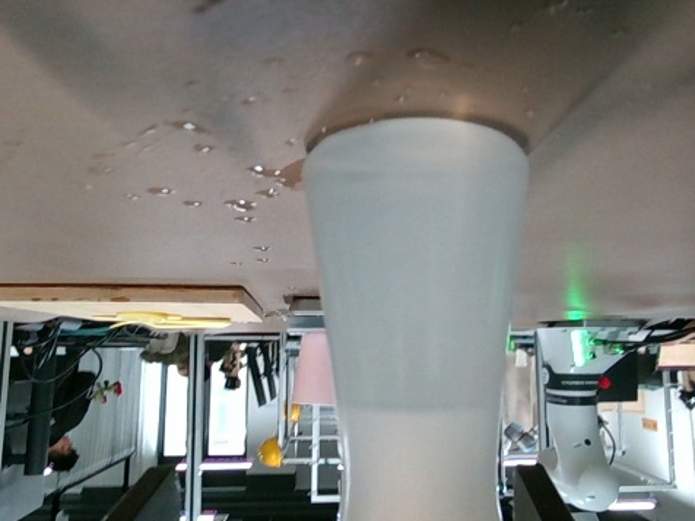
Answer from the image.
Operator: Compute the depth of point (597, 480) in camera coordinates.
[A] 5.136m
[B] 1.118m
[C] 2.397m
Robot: B
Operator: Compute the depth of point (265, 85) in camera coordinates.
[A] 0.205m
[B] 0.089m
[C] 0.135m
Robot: C
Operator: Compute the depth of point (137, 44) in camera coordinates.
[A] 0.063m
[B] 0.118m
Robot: B
